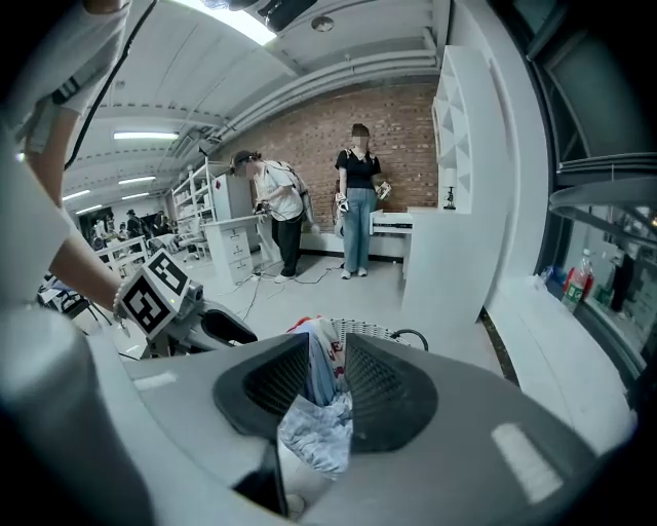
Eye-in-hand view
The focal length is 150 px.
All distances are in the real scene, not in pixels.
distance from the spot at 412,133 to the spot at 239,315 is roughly two hundred sixty-one centimetres
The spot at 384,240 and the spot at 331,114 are one hundred ninety-one centimetres apart.
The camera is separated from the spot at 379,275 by one hundred sixty-nine centimetres.
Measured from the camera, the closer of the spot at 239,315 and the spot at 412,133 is the spot at 239,315.
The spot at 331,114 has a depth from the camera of one hundred seventy-two centimetres.
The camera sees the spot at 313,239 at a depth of two hundred forty-eight centimetres.
